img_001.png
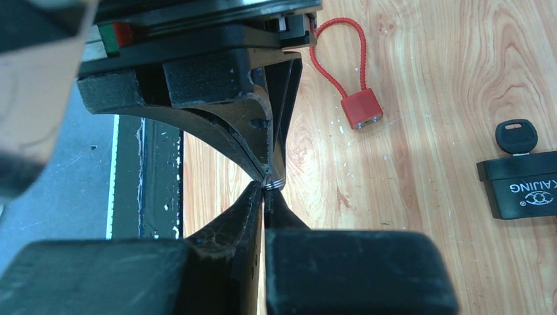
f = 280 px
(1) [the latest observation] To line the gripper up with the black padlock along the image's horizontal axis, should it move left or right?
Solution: Right
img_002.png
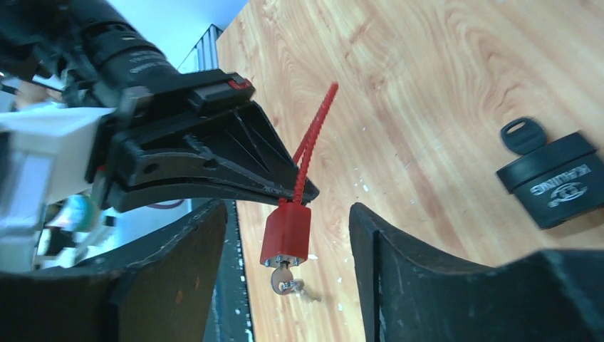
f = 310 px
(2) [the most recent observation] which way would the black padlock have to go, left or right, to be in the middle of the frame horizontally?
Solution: Left
